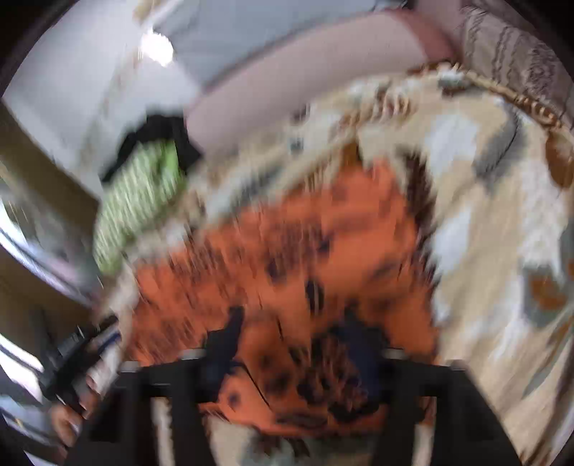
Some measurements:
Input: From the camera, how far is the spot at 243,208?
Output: 35.5 centimeters
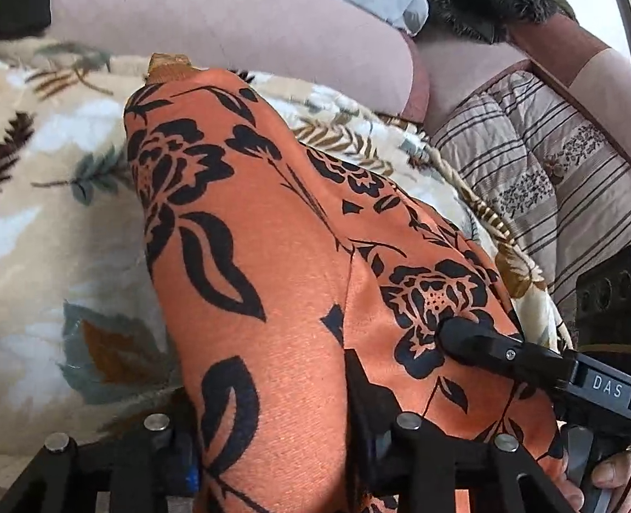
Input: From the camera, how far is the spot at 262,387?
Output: 7.7 centimeters
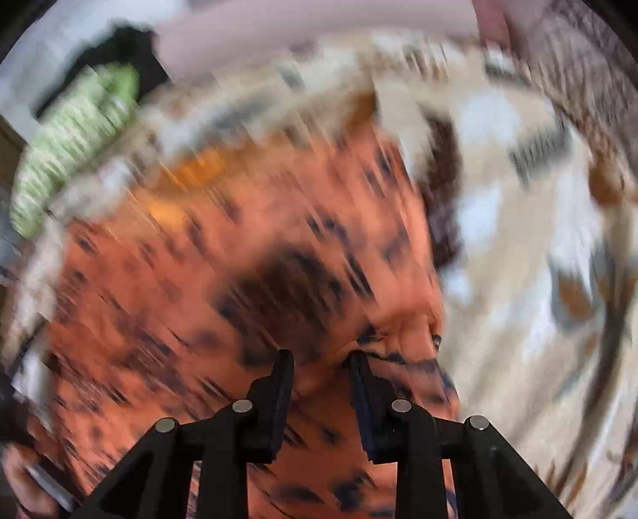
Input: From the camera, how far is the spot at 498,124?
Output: 21.5 centimeters
